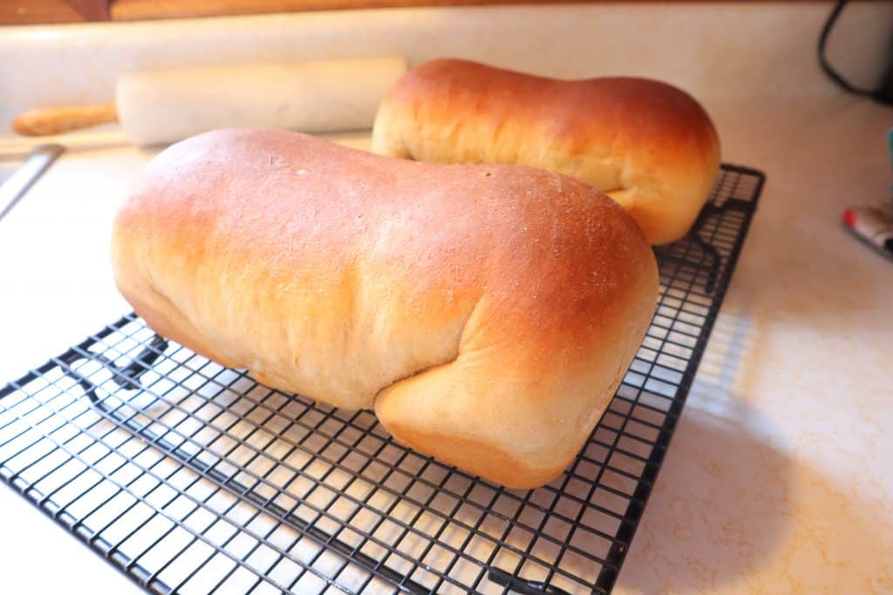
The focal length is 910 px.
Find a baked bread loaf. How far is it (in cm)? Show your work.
Pixel: (398, 290)
Edges: (116, 219), (634, 352)
Size in the image = sqrt((634 - 116)**2 + (352 - 219)**2) = 535 px
Real size ~ 26.2 cm
Depth = focal length * real size / size in the image = 910 * 26.2 / 535 = 44.6 cm
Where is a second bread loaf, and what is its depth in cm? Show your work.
Pixel: (562, 135)
Edges: (385, 98), (718, 166)
Size in the image = sqrt((718 - 385)**2 + (166 - 98)**2) = 340 px
Real size ~ 22.3 cm
Depth = focal length * real size / size in the image = 910 * 22.3 / 340 = 59.7 cm
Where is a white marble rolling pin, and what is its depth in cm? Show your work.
Pixel: (233, 100)
Edges: (13, 124), (405, 70)
Size in the image = sqrt((405 - 13)**2 + (124 - 70)**2) = 396 px
Real size ~ 32.5 cm
Depth = focal length * real size / size in the image = 910 * 32.5 / 396 = 74.7 cm
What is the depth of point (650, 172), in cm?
57.6
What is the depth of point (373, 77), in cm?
75.8
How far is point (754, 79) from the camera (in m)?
0.826
